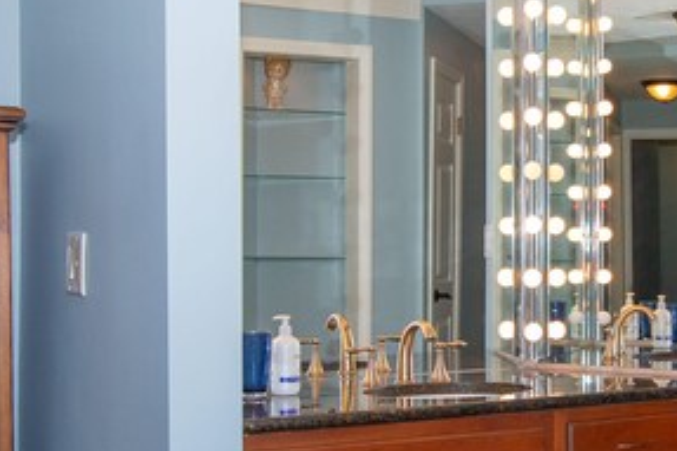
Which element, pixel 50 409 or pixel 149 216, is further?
pixel 50 409

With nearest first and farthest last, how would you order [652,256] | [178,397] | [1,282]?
[178,397] → [1,282] → [652,256]

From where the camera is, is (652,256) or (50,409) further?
(652,256)

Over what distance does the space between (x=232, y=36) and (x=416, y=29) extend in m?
1.09

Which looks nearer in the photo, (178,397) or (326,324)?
(178,397)

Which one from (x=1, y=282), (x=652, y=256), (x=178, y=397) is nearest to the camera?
(x=178, y=397)

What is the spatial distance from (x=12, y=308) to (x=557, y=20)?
158cm

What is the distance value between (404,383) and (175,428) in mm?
1000

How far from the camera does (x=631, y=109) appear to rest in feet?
11.9

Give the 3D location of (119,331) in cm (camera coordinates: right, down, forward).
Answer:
(-40, 19, 261)

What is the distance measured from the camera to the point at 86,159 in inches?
110

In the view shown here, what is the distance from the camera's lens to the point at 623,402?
3.09 m

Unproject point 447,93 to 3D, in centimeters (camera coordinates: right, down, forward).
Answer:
(27, -33, 351)

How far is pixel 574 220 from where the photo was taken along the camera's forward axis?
3682 mm

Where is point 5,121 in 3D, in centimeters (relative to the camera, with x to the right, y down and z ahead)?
(-66, -21, 290)

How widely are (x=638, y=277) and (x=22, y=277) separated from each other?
1.53m

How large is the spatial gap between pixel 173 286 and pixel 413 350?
3.61 feet

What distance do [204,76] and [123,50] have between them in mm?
238

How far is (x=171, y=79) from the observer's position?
7.84 feet

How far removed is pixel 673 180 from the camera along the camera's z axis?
353 centimetres

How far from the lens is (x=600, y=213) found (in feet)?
12.0

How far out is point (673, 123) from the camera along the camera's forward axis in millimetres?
3518

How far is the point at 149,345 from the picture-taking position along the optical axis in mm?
2457
